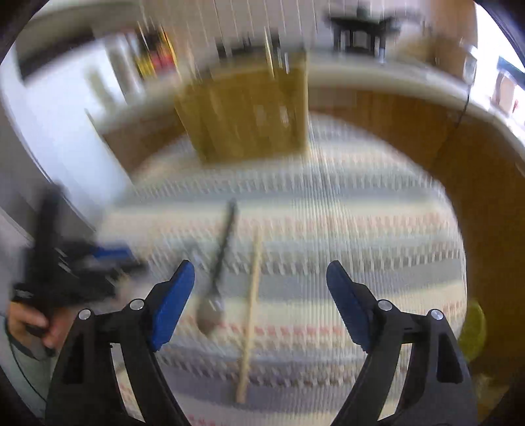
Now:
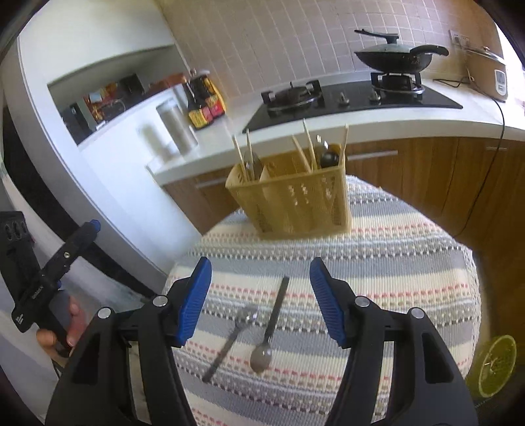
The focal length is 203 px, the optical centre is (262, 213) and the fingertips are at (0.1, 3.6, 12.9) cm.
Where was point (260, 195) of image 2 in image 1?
[208, 106]
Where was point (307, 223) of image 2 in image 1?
[260, 145]
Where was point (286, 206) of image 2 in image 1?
[236, 123]
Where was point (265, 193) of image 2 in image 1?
[214, 103]
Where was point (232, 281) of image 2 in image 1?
[172, 219]
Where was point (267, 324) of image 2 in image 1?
[214, 267]
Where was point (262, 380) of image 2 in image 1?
[216, 347]
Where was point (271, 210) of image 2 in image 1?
[218, 126]
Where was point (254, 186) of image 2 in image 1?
[202, 95]
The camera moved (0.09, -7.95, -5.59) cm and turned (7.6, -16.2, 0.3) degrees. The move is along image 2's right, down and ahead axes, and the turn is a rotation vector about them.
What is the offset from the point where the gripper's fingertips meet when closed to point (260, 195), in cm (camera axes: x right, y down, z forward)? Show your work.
In image 1: (208, 106)
Lens distortion: too large to triangulate
Estimated depth ≈ 31.4 cm
Right of the camera = (x - centre x) × depth / focal length = (260 - 262) × 31.4 / 203 = -0.3 cm
Down from the camera = (y - centre y) × depth / focal length = (195 - 213) × 31.4 / 203 = -2.8 cm
Offset = (right, down, depth) - fingertips = (-0.3, -2.8, 31.4) - (0.1, 3.6, 12.9) = (-0.4, -6.4, 18.5) cm
Between the fingers? no
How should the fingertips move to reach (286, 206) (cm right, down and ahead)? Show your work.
In image 1: (236, 123)
Lens distortion: too large to triangulate
Estimated depth ≈ 32.0 cm
Right of the camera = (x - centre x) × depth / focal length = (286 - 262) × 32.0 / 203 = 3.8 cm
Down from the camera = (y - centre y) × depth / focal length = (206 - 213) × 32.0 / 203 = -1.1 cm
Offset = (right, down, depth) - fingertips = (3.8, -1.1, 32.0) - (0.1, 3.6, 12.9) = (3.7, -4.7, 19.1) cm
Between the fingers? no
